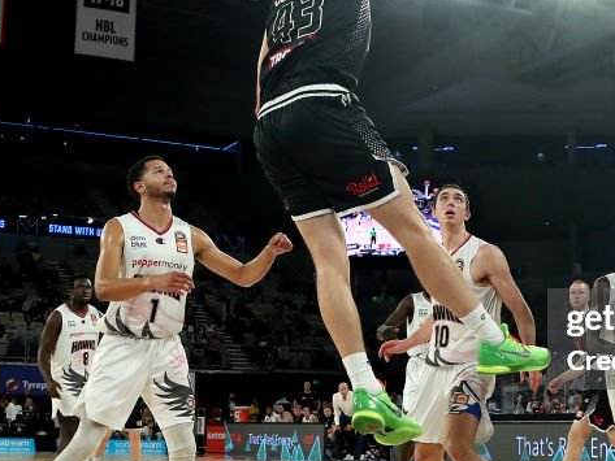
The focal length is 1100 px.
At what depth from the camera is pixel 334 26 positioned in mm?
4383

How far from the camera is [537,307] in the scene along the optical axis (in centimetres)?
3300

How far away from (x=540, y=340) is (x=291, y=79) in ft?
95.4

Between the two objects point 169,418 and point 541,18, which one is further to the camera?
point 541,18

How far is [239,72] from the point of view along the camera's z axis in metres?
33.4

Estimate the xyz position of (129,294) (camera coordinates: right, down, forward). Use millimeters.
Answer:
(-876, 314, 5564)

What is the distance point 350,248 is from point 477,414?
26.8 metres

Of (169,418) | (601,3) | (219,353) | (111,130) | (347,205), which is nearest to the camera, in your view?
(347,205)

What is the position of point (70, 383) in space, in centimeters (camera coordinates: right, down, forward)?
(-214, 139, 1029)

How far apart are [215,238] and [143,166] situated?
30.4 m

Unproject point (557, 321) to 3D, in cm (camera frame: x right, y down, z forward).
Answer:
(617, 226, 2675)

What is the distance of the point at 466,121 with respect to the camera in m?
30.8

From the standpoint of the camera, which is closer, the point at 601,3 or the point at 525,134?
the point at 601,3

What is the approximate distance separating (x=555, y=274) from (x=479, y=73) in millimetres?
9689

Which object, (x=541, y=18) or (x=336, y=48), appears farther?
(x=541, y=18)

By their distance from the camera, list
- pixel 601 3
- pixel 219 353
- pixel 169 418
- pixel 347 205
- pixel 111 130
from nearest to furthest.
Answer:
pixel 347 205
pixel 169 418
pixel 601 3
pixel 219 353
pixel 111 130

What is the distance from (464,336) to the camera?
6248 mm

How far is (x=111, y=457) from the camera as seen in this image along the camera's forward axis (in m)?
24.4

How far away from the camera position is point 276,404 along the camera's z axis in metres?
26.3

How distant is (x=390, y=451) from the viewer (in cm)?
2028

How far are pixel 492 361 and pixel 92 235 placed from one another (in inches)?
1314

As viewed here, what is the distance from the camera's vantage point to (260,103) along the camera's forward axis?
4.57m

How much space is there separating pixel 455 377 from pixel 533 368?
1.86m
